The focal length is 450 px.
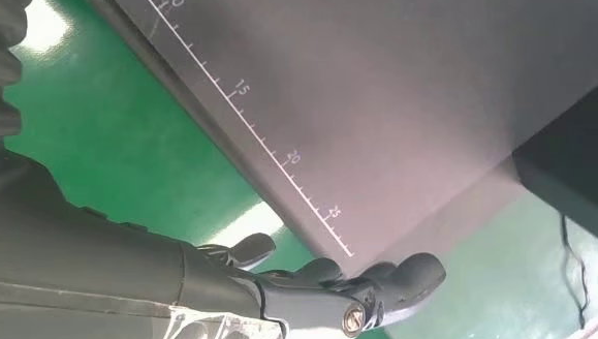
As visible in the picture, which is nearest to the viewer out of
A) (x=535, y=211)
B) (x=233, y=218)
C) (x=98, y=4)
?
(x=98, y=4)

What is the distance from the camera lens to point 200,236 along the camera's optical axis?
244mm

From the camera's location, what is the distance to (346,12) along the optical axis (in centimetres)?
20.2

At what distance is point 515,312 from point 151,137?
0.38 meters

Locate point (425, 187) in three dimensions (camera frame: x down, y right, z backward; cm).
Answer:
(1.1, 7.7, -26.7)

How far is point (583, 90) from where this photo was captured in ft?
0.90

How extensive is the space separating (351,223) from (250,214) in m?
0.06

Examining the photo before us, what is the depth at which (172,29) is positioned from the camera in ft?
0.59

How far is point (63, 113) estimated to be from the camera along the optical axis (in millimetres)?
195

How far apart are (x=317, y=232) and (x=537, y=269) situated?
263 mm

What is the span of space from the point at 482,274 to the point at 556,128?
0.15 meters

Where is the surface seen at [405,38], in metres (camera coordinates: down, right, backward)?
(-0.065, 0.053, -0.217)

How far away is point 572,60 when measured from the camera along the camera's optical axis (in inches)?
10.19

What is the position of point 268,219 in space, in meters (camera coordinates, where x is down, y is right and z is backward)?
(0.028, -0.017, -0.251)

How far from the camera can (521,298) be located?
0.41 m

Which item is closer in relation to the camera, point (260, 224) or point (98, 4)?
point (98, 4)

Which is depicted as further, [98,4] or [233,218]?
[233,218]

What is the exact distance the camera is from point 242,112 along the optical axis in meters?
0.21

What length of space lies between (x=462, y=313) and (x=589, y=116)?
0.668 feet

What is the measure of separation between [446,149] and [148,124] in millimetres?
165

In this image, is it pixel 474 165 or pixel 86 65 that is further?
pixel 474 165

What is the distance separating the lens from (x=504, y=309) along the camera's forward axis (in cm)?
40.9

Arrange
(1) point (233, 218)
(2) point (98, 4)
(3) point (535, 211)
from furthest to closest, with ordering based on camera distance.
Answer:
(3) point (535, 211) → (1) point (233, 218) → (2) point (98, 4)
